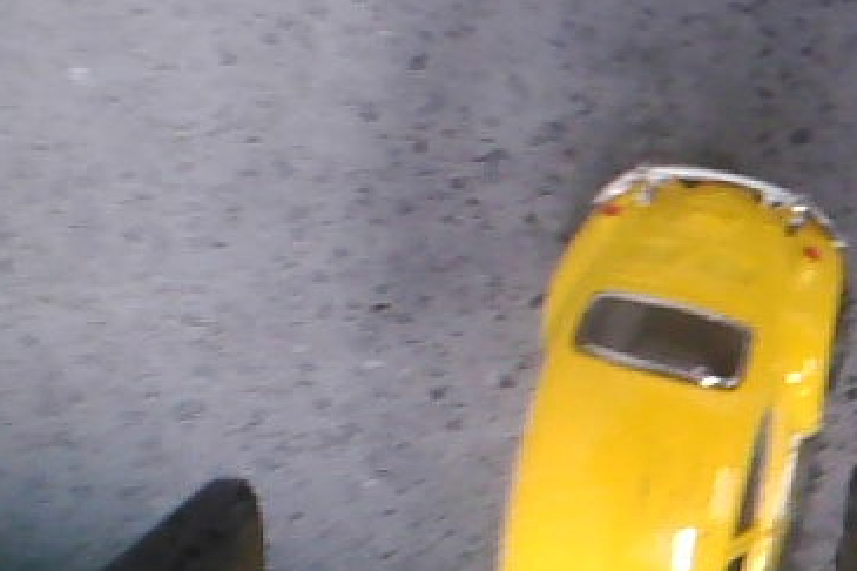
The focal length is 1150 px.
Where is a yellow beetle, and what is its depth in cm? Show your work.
Pixel: (691, 308)
Edge pixels: (516, 461), (788, 515)
Size in the image = sqrt((788 - 516)^2 + (515 - 461)^2) = 277 px
Physical size: about 4.1 cm
Depth = focal length * physical size / size in the image = 1150 * 4.1 / 277 = 17.0 cm
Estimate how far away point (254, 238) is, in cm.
22.9
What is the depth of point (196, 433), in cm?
24.0
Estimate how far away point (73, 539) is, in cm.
25.5
